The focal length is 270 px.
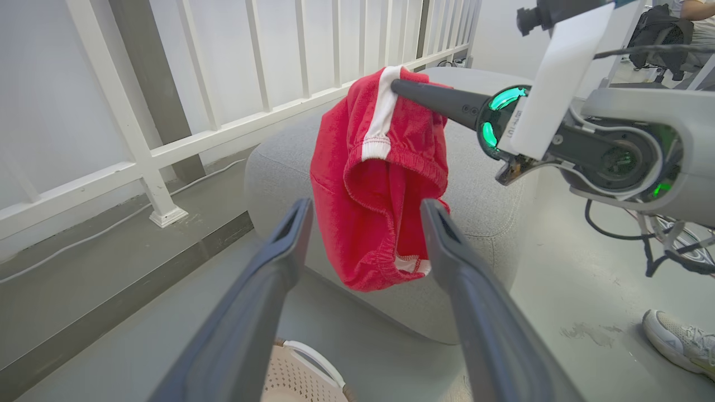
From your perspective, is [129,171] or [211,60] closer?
[129,171]

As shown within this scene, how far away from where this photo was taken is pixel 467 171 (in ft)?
1.504

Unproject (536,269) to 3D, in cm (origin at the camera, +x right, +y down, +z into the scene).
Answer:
(49.5, 21.3, 74.3)

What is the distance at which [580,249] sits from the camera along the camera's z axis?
2.664 ft

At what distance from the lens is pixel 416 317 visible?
0.455m

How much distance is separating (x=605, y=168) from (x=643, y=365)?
717 millimetres

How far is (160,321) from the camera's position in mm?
571

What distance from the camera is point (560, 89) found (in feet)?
0.438

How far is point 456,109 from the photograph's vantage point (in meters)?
0.194

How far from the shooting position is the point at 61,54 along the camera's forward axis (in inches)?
23.92

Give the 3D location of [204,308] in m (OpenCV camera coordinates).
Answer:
(-0.340, 0.259, 0.601)

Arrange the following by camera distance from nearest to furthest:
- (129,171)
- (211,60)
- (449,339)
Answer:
(449,339)
(129,171)
(211,60)

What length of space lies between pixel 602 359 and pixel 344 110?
2.464 feet

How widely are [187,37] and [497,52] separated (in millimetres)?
2399

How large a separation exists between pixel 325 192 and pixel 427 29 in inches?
81.38

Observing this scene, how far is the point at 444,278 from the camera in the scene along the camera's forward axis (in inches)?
3.32

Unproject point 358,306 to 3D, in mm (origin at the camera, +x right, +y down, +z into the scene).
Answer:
(3, 264, 634)

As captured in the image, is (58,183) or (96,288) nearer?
(96,288)

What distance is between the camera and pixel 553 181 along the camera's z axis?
3.651ft

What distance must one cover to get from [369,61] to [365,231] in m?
1.421

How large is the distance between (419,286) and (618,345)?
547 mm

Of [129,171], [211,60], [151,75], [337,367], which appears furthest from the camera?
[211,60]

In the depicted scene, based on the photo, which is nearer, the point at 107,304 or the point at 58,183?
the point at 107,304
